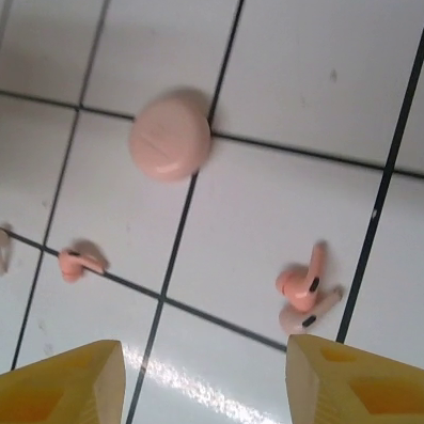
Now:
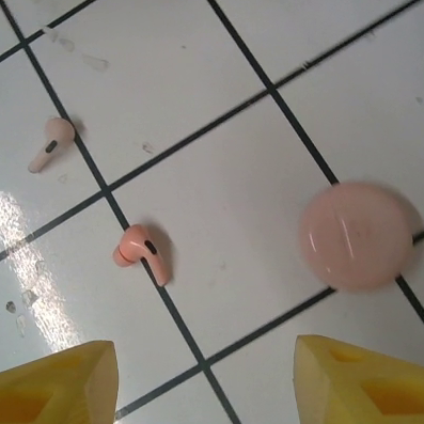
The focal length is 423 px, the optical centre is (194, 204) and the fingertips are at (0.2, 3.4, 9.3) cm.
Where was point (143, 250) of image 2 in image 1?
[76, 260]
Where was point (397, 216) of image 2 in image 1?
[177, 104]
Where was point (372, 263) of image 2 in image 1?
[178, 143]
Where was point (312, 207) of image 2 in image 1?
[131, 146]
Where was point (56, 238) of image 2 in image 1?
[37, 300]
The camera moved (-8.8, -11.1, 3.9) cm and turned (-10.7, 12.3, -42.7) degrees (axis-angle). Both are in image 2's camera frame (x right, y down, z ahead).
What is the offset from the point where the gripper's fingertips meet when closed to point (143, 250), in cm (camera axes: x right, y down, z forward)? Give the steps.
Same point in image 1: (76, 260)
Lens distortion: small
With the camera's turn undone = (76, 260) rotated by (10.7, -12.3, 42.7) degrees = (-2, 50)
Disparity in y = 50 - 250 = -200 px
Pixels from centre = 50 - 204 = -154 px
Depth = (focal length * move down - pixels from centre * move ahead) / disparity = (423 * (-11.1) - (-154) * 3.9) / (-200) = (-4695.3 - (-600.6)) / (-200) = -4094.7 / (-200) = 20.5 cm
Right of the camera = (x - centre x) * depth / focal length = (143 - 194) * 20.5 / 423 = -2.5 cm
Down from the camera = (y - centre y) * depth / focal length = (250 - 204) * 20.5 / 423 = 2.2 cm
Offset = (right, down, depth) - fingertips = (-2.5, 2.2, 20.5) - (0.2, 3.4, 9.3) = (-2.7, -1.2, 11.2) cm
Would closing now pinch that exact spot? no
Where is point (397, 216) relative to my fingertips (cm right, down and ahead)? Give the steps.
Same point in image 1: (177, 104)
Lens distortion: small
With the camera's turn undone = (177, 104) rotated by (10.7, -12.3, 42.7) degrees = (197, 4)
Disparity in y = 4 - 216 = -212 px
Pixels from centre = 4 - 204 = -200 px
Depth = (focal length * move down - pixels from centre * move ahead) / disparity = (423 * (-11.1) - (-200) * 3.9) / (-212) = (-4695.3 - (-780)) / (-212) = -3915.3 / (-212) = 18.5 cm
Right of the camera = (x - centre x) * depth / focal length = (397 - 194) * 18.5 / 423 = 8.9 cm
Down from the camera = (y - centre y) * depth / focal length = (216 - 204) * 18.5 / 423 = 0.5 cm
Offset = (right, down, depth) - fingertips = (8.9, 0.5, 18.5) - (0.2, 3.4, 9.3) = (8.7, -2.9, 9.2) cm
Would closing now pinch that exact spot? no
